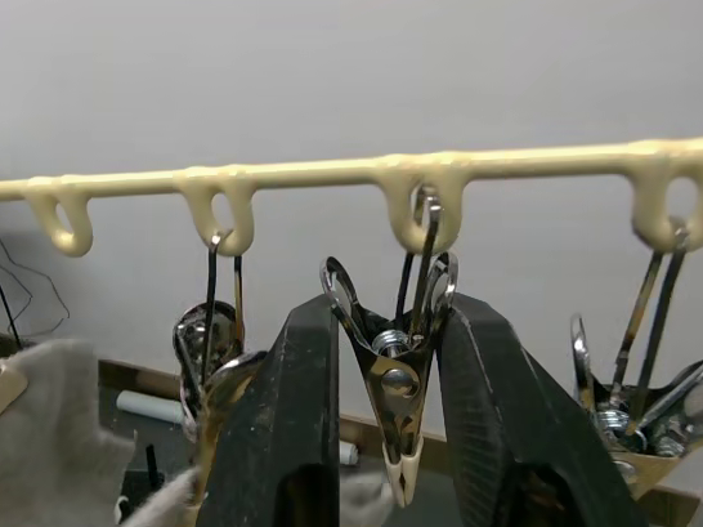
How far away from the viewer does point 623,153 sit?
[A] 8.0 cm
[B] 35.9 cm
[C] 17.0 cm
[A]
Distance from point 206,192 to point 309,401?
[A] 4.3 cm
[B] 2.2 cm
[A]
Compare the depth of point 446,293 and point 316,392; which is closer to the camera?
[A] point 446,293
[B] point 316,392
[B]
